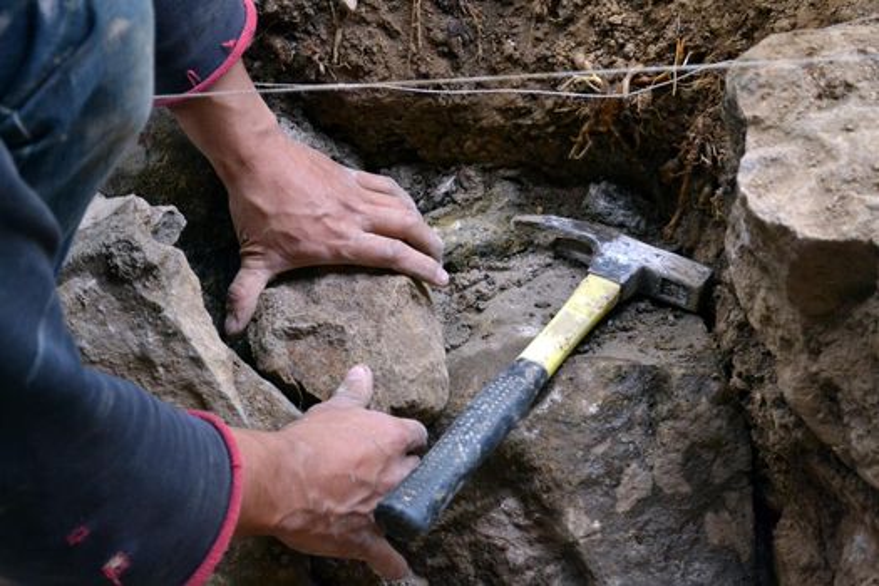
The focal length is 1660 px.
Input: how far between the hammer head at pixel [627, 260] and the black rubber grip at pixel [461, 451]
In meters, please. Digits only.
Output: 0.25
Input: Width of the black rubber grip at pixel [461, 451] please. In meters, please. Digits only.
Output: 0.03
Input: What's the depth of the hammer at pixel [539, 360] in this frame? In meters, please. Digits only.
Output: 1.28
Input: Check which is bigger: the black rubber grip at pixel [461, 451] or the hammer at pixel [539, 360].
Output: hammer
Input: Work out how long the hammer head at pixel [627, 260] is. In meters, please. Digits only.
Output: 0.16
